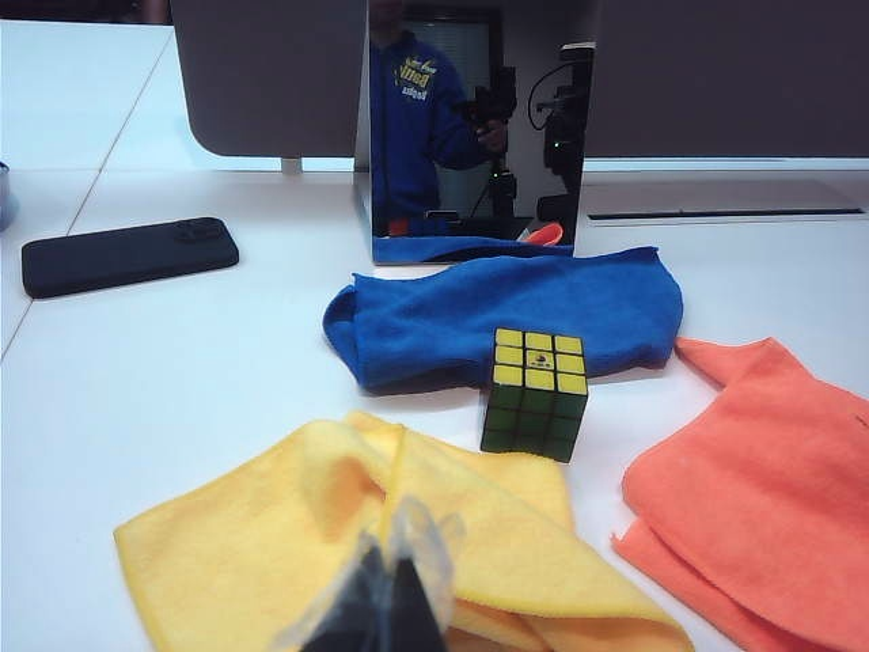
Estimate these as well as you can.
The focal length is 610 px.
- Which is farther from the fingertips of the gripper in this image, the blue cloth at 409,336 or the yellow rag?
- The blue cloth.
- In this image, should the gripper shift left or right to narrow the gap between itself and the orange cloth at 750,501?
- Right.
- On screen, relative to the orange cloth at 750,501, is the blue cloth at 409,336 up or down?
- Up.
